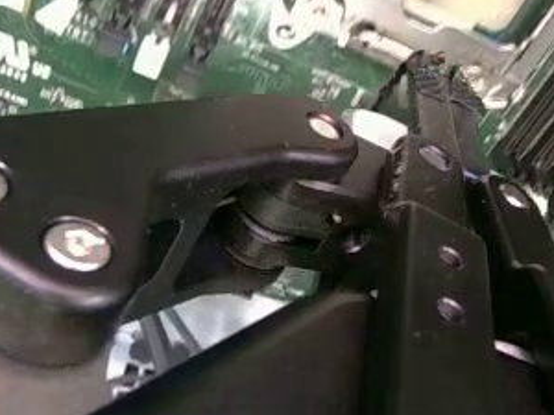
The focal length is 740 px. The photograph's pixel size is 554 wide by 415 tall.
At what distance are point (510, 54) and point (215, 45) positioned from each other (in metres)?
0.080

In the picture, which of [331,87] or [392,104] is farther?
[331,87]

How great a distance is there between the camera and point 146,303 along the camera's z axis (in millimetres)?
98

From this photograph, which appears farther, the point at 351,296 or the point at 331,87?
the point at 331,87

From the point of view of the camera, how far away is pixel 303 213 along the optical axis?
0.368 feet

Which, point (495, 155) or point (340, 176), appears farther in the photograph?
point (495, 155)

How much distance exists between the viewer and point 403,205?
10.0 cm

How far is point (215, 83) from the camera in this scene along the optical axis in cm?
20.9

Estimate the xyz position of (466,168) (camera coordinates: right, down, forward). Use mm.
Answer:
(35, -7, 131)

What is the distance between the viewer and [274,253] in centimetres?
11.5

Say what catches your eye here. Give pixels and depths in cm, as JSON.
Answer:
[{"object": "cpu cover", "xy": [342, 2], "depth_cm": 18.4}]

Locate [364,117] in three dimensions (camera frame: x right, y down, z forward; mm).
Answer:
(16, -17, 134)

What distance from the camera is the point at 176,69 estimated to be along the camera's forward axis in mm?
187

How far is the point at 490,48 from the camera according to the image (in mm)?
188

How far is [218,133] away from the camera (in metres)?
0.100

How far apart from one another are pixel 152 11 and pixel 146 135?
107 mm

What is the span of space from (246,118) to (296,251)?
2.2cm

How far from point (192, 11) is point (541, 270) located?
0.408 ft
